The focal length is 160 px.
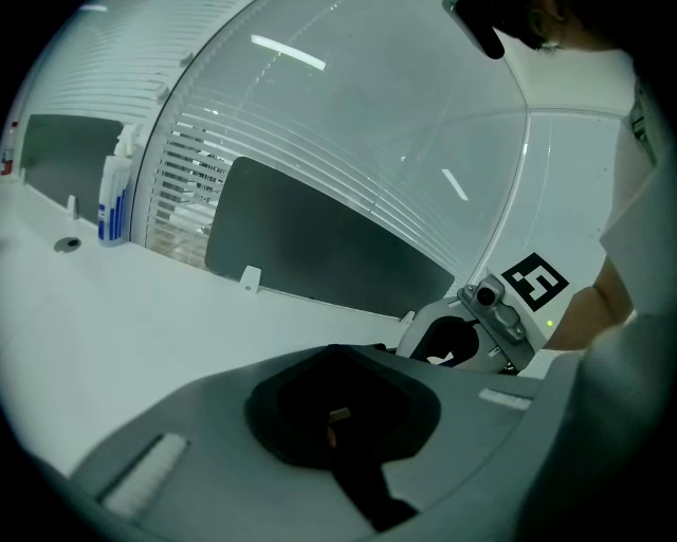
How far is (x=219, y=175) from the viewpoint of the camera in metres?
0.238

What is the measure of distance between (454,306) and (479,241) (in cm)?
73.3

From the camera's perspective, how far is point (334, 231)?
33.9 centimetres

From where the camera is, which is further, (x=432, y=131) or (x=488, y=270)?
(x=488, y=270)

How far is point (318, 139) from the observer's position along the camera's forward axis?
28.1cm

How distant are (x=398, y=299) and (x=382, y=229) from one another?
0.831 ft

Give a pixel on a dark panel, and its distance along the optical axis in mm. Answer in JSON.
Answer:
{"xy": [318, 254], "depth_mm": 352}

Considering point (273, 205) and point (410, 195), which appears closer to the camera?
point (273, 205)

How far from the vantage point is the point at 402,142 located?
33.5 centimetres

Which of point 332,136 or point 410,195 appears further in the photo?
point 410,195

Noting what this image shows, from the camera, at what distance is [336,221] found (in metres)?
0.332

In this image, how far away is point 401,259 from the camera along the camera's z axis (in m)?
0.437

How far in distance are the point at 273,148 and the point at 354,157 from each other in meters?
0.179

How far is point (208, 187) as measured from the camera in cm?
24.0

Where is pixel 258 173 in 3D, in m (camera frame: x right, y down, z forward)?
(-0.144, -0.171, 0.243)

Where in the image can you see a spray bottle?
(114, 201)

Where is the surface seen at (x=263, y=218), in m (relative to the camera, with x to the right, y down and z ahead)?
(-0.144, -0.096, 0.282)

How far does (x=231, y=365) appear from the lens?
0.174 metres

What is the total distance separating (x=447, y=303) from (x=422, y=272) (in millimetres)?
366
